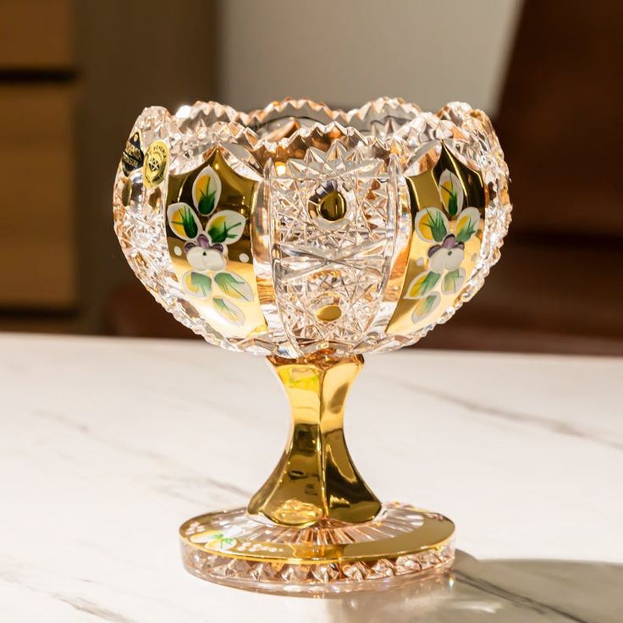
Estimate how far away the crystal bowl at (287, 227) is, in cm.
101.9
